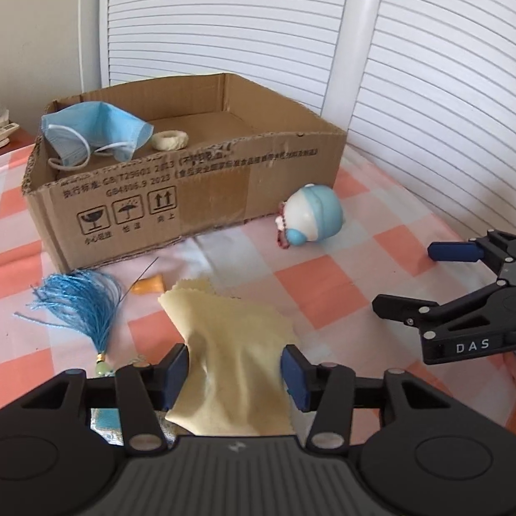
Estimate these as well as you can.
> If you swept your gaze across the photo from one side edge to the other, which edge, left or right, should you start from to reach the blue face mask as late as possible?
(1) left
(2) right
(2)
> Does hugging the right side of the frame give less or more clearance from the blue face mask than hugging the left side?
(1) more
(2) less
(1)
